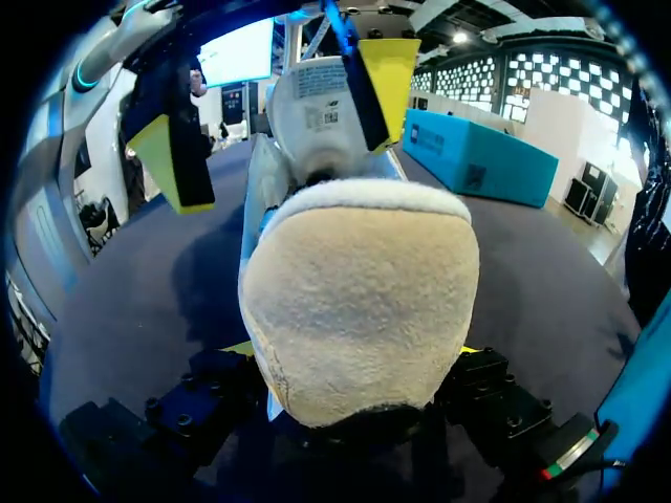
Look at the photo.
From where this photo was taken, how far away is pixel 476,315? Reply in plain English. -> Relative to the camera, pixel 476,315 sits at a depth of 16.0 centimeters.
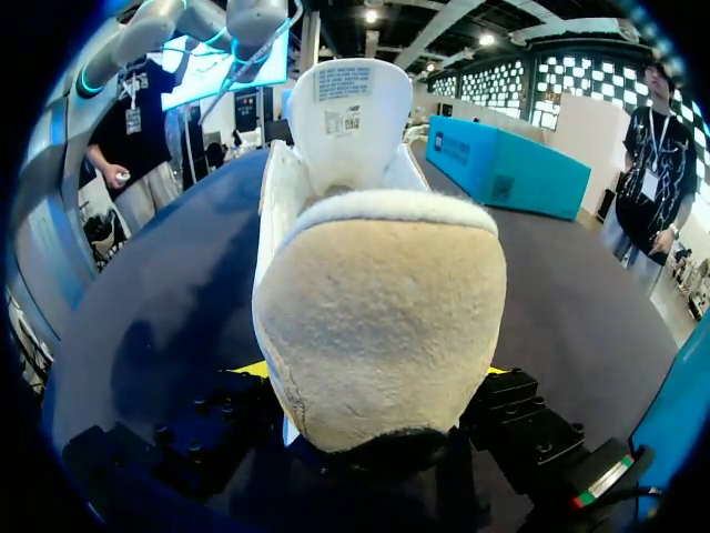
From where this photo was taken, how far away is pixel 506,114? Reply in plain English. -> Relative to the camera, pixel 506,114 sits at a depth of 468.4 centimeters.
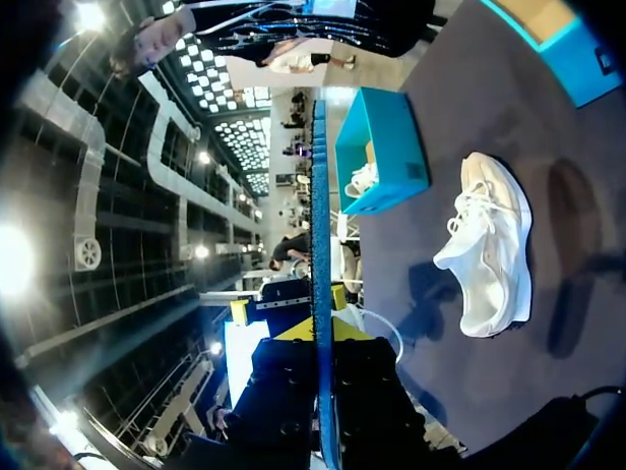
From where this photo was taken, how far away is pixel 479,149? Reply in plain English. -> Relative to the camera, pixel 479,149 sits at a depth of 28.0 centimeters.
